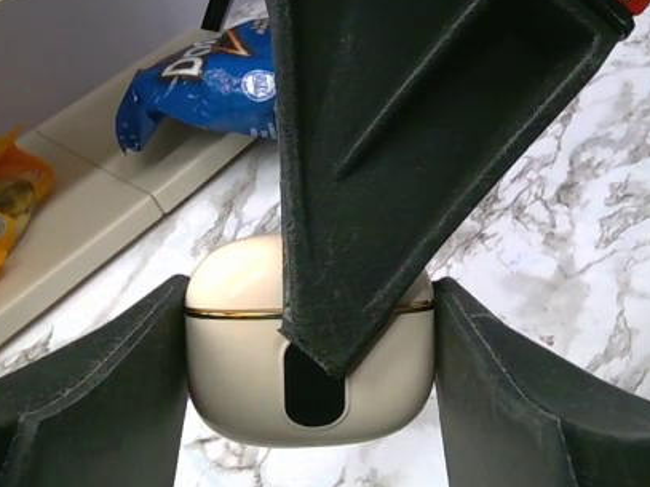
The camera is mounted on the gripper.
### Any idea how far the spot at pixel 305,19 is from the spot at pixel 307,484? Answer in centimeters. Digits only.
28.4

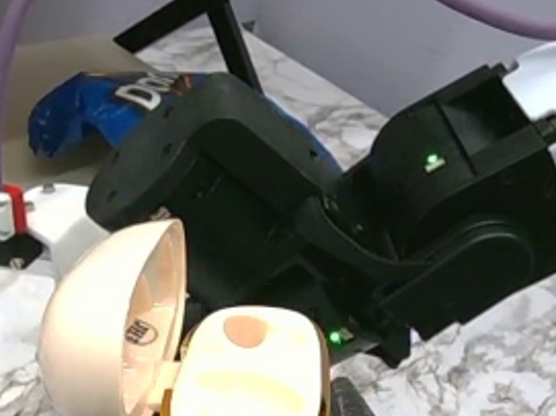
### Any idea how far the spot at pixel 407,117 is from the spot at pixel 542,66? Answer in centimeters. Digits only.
5.3

